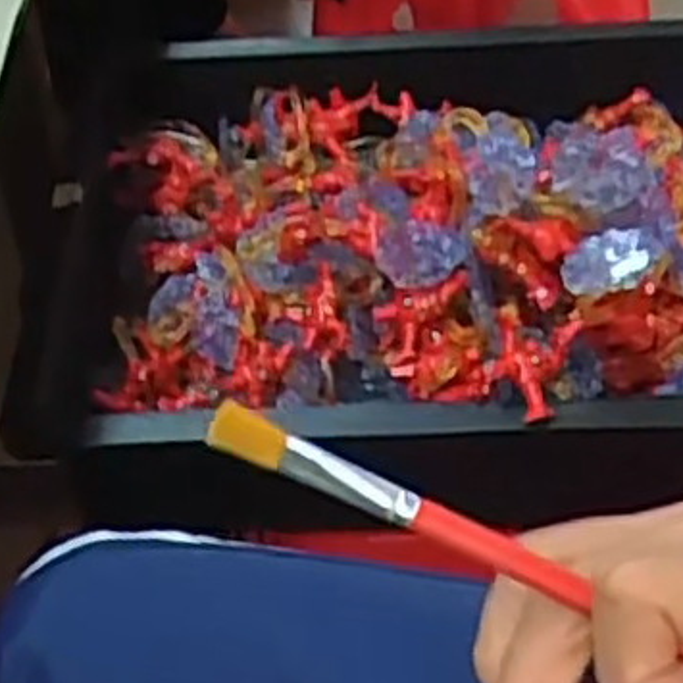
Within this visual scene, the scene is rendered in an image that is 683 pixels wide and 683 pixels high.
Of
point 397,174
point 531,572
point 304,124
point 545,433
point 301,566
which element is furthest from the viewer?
point 304,124

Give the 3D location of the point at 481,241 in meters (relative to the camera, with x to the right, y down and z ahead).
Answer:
(0.061, -0.044, 0.547)

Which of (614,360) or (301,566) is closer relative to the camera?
(301,566)

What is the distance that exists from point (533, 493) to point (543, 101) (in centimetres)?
33.1

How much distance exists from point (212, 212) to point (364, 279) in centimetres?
12.6

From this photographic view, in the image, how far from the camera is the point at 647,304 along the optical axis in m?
0.511

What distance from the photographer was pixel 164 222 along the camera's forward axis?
689mm

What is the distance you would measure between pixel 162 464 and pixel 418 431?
0.360ft

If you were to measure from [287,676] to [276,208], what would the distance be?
37.9 centimetres

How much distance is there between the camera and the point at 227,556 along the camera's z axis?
38.2 centimetres

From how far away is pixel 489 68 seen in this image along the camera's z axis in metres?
0.749

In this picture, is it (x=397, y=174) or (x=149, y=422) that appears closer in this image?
(x=149, y=422)

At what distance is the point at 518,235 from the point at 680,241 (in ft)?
0.247

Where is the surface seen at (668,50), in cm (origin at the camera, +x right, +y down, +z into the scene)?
(19.0, -16.9, 73.7)

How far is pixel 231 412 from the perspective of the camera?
289 millimetres

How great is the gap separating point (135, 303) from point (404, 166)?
158 millimetres

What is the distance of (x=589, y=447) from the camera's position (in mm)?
517

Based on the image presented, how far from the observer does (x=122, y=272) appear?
0.657 meters

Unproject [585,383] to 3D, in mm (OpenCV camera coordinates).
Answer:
(103, 18, 541)

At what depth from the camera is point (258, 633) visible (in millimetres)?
357

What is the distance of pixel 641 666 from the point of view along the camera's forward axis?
0.267m

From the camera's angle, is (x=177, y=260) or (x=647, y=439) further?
(x=177, y=260)

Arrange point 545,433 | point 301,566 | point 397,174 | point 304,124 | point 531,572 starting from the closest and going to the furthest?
point 531,572
point 301,566
point 545,433
point 397,174
point 304,124
